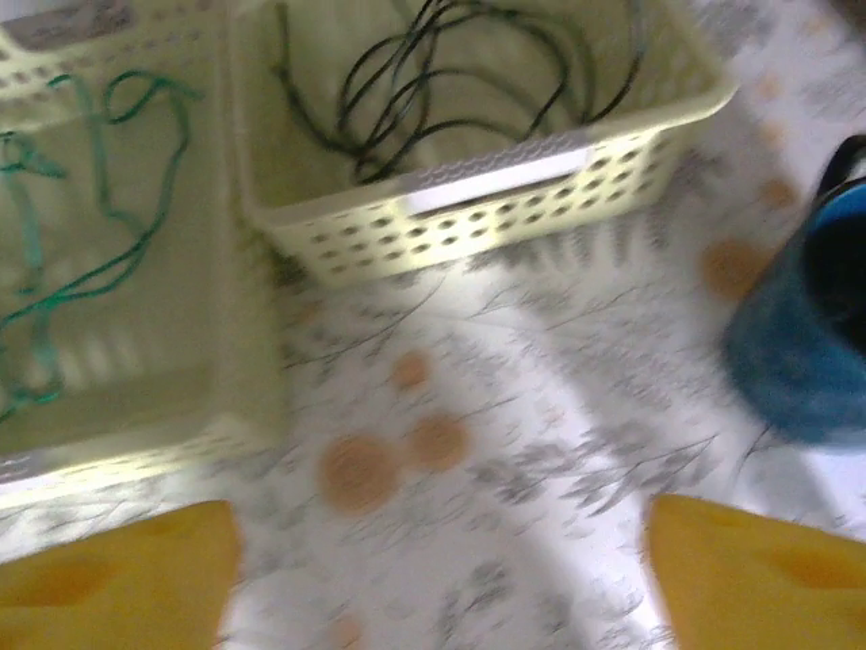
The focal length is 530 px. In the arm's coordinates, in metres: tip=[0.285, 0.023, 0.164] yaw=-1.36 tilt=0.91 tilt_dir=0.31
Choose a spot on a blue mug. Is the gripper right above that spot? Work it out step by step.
Blue mug: at (799, 352)
Where the gripper would land: (485, 562)
Gap right in the image ≈ 0.118 m
Gap up in the image ≈ 0.064 m
Image right, in the arm's axes = (cos(yaw), sin(yaw)) = (cos(-1.36), sin(-1.36)) = (0.209, -0.978)
Image up, in the arm's axes = (-sin(yaw), cos(yaw)) = (0.978, 0.209)
Move = gap right · image right + gap up · image up = 0.118 · (0.209, -0.978) + 0.064 · (0.978, 0.209) = (0.087, -0.102) m
Target = tip + move = (0.285, 0.023) + (0.087, -0.102) = (0.372, -0.079) m
Length of the move = √(0.087² + (-0.102)²) = 0.134 m
Lined up (within 0.02 m)? 0.134 ≥ 0.02, so no
